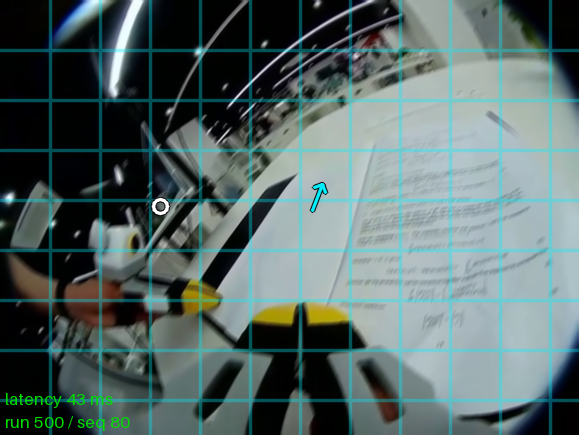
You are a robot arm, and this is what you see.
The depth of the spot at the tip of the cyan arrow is 27.1 cm.
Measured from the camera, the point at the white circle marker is 462.4 cm away.
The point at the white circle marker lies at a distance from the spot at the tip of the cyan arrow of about 596.5 cm.
